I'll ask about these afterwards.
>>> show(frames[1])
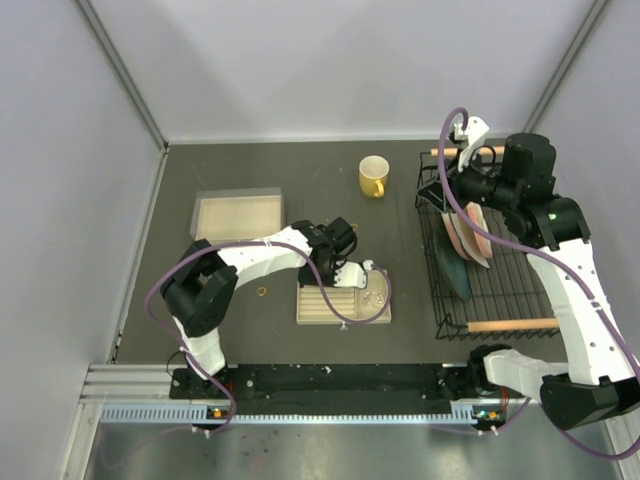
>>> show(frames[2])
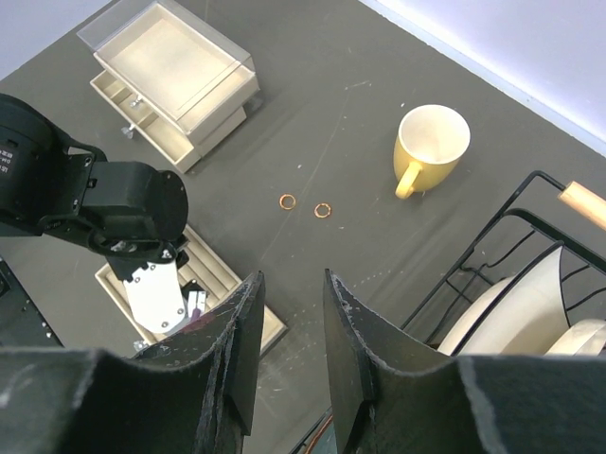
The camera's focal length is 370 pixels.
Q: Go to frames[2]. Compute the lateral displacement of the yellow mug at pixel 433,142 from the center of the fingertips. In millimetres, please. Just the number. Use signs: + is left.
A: -172
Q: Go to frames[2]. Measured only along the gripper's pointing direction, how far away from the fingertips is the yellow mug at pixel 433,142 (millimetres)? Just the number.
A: 310
